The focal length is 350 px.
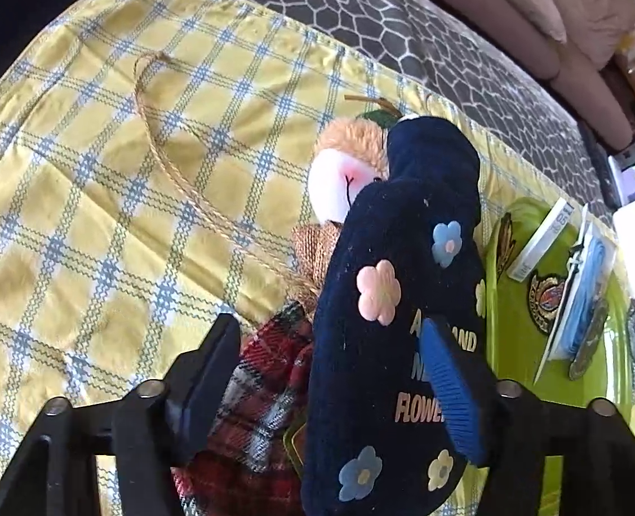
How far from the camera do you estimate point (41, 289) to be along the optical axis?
0.12 m

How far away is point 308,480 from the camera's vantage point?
9.0cm

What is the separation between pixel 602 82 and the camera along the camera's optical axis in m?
0.99

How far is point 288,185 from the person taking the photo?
0.19 m

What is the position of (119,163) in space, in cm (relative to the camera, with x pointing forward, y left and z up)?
(14.8, 9.9, 4.5)

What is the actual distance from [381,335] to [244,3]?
0.27 meters

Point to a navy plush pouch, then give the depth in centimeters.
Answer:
(390, 234), 11.7 centimeters

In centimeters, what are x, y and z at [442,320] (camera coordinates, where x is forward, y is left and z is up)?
(10.5, -3.9, -2.0)

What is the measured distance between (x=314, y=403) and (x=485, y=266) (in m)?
0.13

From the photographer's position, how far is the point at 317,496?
0.09m

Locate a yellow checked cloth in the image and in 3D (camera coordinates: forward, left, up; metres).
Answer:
(80, 206), at (0.135, 0.112, 0.022)

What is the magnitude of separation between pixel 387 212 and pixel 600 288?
0.29 meters

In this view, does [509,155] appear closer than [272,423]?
No

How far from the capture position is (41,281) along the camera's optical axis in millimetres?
119

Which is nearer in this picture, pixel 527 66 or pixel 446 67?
pixel 446 67

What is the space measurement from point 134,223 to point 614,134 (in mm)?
1631

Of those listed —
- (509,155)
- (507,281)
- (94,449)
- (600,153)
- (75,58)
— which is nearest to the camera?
(94,449)

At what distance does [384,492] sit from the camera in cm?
10.3

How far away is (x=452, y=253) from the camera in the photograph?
0.14 m
